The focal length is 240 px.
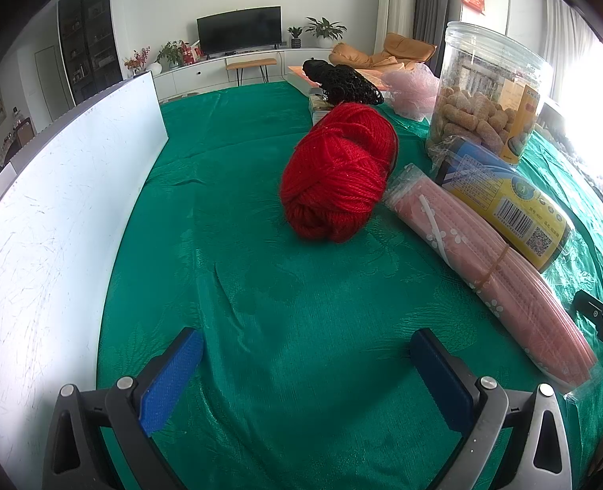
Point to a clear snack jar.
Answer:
[488,90]

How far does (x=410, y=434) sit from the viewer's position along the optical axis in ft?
0.259

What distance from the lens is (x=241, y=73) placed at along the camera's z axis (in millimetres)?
2096

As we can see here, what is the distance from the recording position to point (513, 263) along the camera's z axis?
11.4 cm

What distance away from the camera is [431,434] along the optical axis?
77 millimetres

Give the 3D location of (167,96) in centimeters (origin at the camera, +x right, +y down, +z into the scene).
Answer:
(-151.7, -171.6, 209.4)

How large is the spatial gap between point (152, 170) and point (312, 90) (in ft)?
0.681

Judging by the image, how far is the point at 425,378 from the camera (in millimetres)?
86

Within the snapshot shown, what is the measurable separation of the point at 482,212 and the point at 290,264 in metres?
0.142

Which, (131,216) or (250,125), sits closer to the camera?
(131,216)

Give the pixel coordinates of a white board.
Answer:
(64, 208)

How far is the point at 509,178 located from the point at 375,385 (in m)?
0.167

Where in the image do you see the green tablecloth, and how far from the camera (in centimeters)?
[262,288], 13.1 centimeters

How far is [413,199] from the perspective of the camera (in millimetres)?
158

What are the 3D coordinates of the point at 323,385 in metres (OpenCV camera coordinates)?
(0.010, 0.063, 0.098)

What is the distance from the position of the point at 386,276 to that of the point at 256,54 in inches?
109.76

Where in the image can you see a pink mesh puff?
[413, 90]

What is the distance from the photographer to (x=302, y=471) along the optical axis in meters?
0.071

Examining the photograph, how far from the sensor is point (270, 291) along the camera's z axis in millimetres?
129

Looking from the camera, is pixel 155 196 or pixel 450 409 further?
pixel 155 196

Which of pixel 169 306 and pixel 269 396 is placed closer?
pixel 269 396
